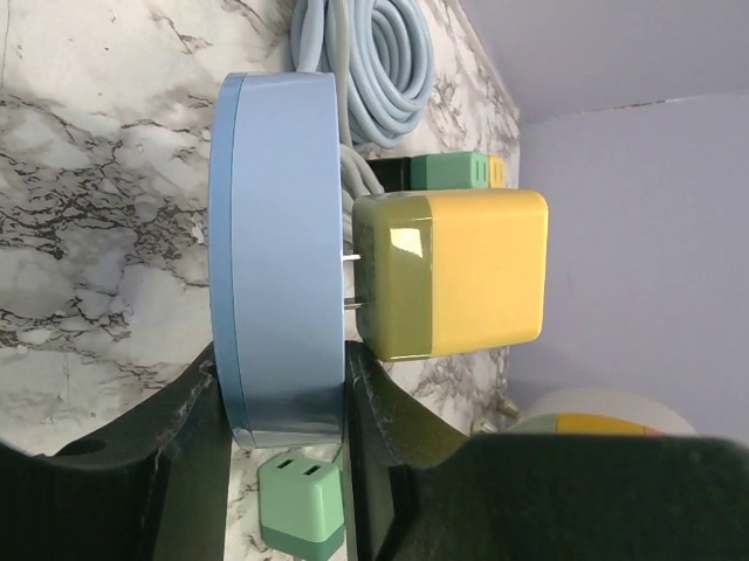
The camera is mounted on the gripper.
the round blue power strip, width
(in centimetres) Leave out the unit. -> 2.7
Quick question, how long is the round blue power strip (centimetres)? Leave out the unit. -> 9.0
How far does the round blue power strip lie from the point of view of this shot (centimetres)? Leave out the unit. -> 10.4
